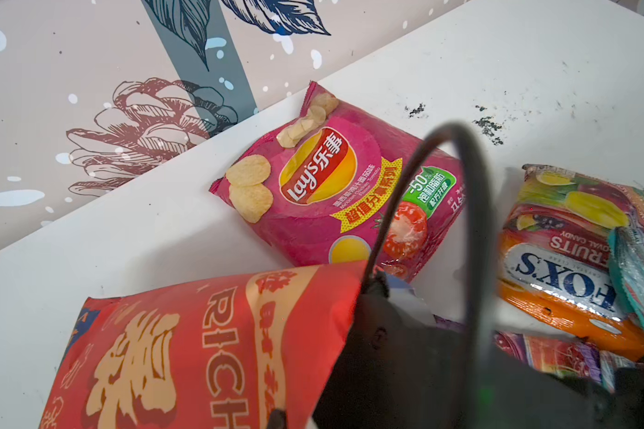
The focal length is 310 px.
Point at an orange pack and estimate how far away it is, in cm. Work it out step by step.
Pixel: (567, 212)
Endpoints: (565, 331), (604, 182)
Size in pixels = √((604 - 565)² + (331 - 182)²) = 154 px
Actual size ≈ 14.3 cm
Distance from the camera = focal length · actual size / size in pixels = 310 · 14.3 / 154 = 28.8 cm
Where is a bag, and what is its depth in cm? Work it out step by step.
Pixel: (310, 183)
Endpoints: (252, 144), (437, 246)
Size in pixels = √((437 - 252)² + (246 - 144)²) = 211 px
Actual size ≈ 24.5 cm
Distance from the camera = focal length · actual size / size in pixels = 310 · 24.5 / 211 = 36.0 cm
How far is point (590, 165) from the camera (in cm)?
35.2
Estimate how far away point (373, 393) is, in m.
0.089
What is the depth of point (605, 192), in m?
0.299
